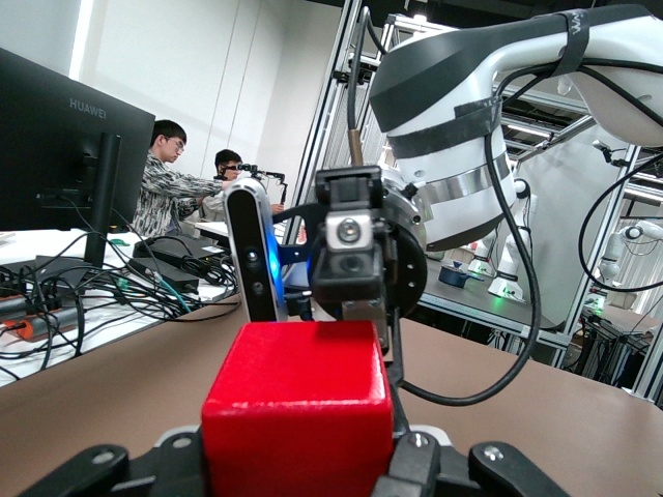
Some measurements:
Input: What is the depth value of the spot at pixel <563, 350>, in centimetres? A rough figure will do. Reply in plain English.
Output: In camera coordinates, the spot at pixel <563, 350> has a depth of 142 cm.
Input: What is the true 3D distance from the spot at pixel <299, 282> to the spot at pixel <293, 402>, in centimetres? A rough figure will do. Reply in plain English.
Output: The actual distance between the spot at pixel <299, 282> and the spot at pixel <293, 402> is close to 22 cm.
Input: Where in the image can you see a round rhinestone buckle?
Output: There isn't a round rhinestone buckle in this view.
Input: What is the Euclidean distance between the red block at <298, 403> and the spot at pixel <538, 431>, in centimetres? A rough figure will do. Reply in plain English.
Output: Taking depth into account, the red block at <298, 403> and the spot at pixel <538, 431> are 78 cm apart.
